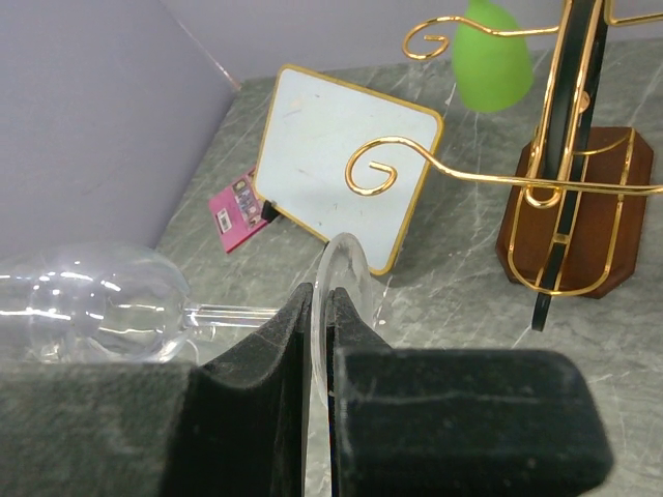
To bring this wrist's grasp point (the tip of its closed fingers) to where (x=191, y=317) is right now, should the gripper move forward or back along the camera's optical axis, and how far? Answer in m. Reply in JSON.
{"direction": "forward", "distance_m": 0.032}

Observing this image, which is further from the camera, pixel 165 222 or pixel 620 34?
pixel 165 222

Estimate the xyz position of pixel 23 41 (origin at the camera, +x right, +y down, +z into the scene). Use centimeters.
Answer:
(-47.8, -30.8, 61.0)

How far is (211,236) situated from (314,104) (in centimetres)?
31.5

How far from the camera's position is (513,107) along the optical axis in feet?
1.861

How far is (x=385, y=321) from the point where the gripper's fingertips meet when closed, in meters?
0.379

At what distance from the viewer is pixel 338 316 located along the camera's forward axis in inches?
4.30

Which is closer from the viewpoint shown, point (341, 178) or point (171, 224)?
point (341, 178)

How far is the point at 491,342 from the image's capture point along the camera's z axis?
0.449 meters

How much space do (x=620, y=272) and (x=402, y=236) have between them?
0.229 metres

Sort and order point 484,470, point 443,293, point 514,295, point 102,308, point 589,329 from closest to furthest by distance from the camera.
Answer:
point 484,470 < point 102,308 < point 589,329 < point 514,295 < point 443,293

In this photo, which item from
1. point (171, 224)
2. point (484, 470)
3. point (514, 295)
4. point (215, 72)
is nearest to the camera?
point (484, 470)

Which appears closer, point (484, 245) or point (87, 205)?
point (484, 245)

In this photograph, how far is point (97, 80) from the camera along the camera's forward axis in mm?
702

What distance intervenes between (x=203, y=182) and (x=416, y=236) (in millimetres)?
482

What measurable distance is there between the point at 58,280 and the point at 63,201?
0.632 m

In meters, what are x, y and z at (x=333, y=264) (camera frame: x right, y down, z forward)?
(-0.002, 0.007, 0.149)

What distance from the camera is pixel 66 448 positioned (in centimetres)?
2.9

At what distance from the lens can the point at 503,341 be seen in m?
0.443

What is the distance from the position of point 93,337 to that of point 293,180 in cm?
47.2

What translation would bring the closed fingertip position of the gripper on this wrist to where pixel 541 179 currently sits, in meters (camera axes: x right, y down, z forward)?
(0.110, -0.052, 0.064)

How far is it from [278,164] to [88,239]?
387 millimetres

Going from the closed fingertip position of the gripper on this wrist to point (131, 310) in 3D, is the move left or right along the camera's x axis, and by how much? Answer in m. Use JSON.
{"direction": "left", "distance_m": 0.084}

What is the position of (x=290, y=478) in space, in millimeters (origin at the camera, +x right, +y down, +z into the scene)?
(-8, 37, 63)

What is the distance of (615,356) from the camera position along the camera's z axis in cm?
39.2

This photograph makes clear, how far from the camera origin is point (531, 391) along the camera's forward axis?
0.107ft

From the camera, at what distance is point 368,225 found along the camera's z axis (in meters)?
0.528
